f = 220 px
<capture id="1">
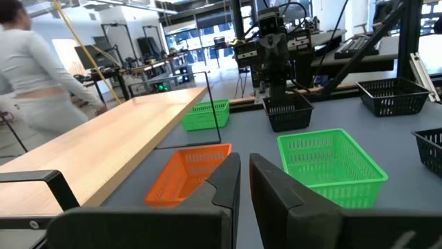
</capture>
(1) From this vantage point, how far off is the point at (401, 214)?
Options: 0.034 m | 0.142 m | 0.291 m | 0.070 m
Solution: 0.034 m
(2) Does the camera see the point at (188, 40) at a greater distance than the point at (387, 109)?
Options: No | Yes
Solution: Yes
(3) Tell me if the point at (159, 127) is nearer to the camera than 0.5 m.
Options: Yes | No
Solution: Yes
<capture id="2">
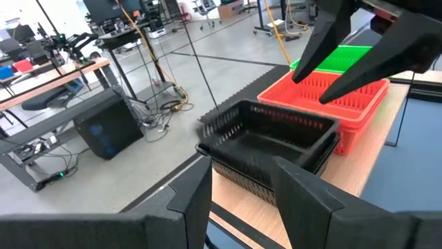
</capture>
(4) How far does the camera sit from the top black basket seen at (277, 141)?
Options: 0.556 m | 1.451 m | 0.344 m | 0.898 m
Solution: 0.344 m
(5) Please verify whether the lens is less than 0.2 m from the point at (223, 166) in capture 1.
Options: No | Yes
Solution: Yes
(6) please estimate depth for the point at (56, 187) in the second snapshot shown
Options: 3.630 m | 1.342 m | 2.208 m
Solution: 2.208 m
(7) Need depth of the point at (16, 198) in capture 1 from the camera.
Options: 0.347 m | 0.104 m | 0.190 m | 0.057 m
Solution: 0.190 m
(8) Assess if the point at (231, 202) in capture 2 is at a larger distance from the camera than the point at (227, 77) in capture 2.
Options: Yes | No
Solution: No
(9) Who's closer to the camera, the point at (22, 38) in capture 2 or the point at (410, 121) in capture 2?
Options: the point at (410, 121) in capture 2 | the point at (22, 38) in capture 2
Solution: the point at (410, 121) in capture 2
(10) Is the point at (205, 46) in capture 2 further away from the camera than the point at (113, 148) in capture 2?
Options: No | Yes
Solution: Yes
